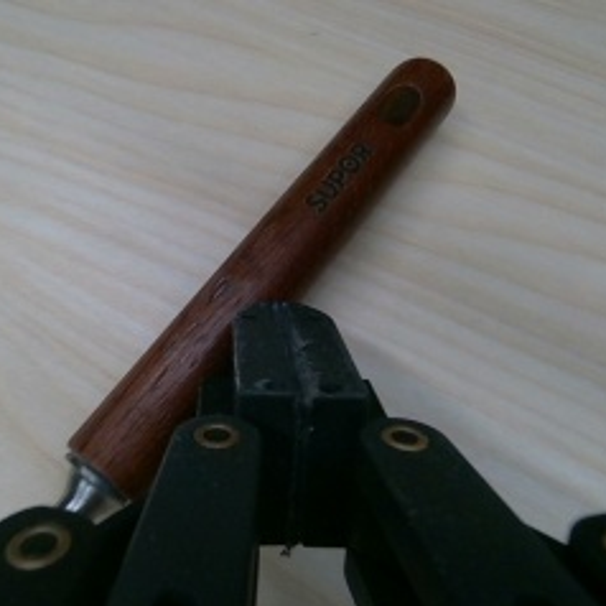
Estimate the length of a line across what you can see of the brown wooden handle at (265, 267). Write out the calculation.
Actual size ~ 1.4 cm
Opposite edges: (240, 247), (300, 294)
Size in the image = sqrt((300 - 240)**2 + (294 - 247)**2) = 76 px
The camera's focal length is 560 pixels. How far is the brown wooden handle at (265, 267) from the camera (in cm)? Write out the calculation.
Depth = focal length * actual size / size in the image = 560 * 1.4 / 76 = 10.3 cm
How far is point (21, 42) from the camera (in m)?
0.161
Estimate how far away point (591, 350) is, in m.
0.123
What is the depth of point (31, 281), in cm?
13.0
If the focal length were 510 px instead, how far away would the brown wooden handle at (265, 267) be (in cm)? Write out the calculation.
Depth = focal length * actual size / size in the image = 510 * 1.4 / 76 = 9.4 cm
